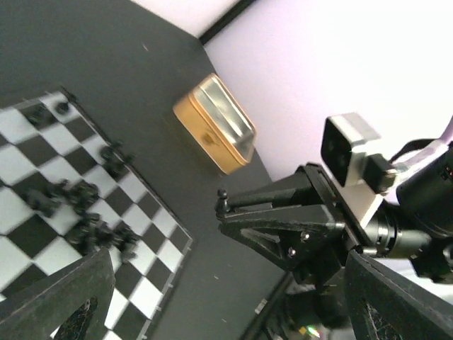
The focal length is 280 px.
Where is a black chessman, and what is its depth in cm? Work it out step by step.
Pixel: (37, 200)
Edge pixels: (25, 194), (55, 211)
Size in the image = sqrt((55 - 25)^2 + (211 - 194)^2) = 34 px
True size ≈ 3.0 cm
Depth = focal length * true size / size in the image = 280 * 3.0 / 34 = 24.7 cm
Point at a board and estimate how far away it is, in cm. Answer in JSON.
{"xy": [51, 152], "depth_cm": 28.9}
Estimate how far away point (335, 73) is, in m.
0.750
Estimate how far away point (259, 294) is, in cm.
50.0
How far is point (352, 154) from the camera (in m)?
0.180
